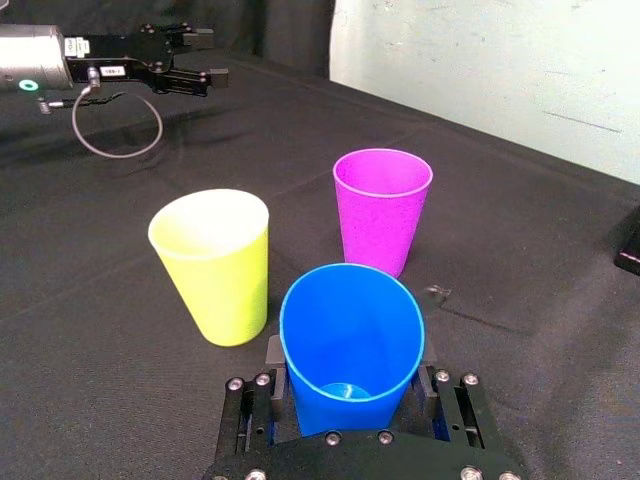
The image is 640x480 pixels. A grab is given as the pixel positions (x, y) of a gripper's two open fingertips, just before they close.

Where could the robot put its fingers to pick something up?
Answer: [[143, 278], [289, 245]]

